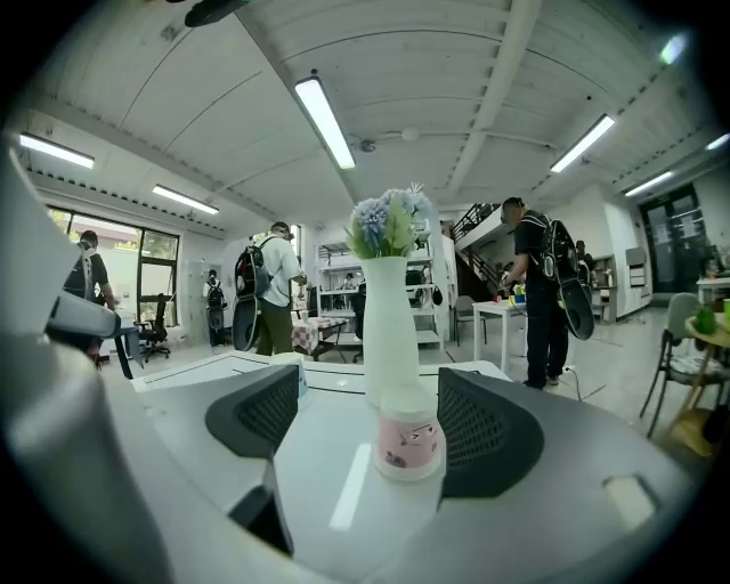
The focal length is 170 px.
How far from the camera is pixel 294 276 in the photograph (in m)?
1.433

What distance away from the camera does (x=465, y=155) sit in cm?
194.2

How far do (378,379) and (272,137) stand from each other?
8.475 ft

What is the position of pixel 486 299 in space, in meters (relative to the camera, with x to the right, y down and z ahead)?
(3.811, 0.488, 4.787)

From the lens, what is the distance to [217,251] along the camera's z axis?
3751 millimetres

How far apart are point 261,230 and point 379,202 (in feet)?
14.942

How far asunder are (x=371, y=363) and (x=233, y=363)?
17.17 inches

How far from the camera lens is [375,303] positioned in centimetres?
26.7

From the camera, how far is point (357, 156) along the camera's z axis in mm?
2165

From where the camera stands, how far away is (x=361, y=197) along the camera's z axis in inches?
132.49

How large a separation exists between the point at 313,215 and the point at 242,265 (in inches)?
105.66

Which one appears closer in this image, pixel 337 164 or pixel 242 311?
pixel 242 311

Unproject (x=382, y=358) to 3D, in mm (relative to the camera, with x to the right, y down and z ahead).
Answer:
(26, 114, 249)

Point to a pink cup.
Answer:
(410, 446)

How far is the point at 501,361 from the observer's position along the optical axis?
1.684 metres

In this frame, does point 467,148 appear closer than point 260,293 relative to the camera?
No

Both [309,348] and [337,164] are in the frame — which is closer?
[309,348]

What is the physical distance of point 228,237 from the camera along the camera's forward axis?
3949 mm
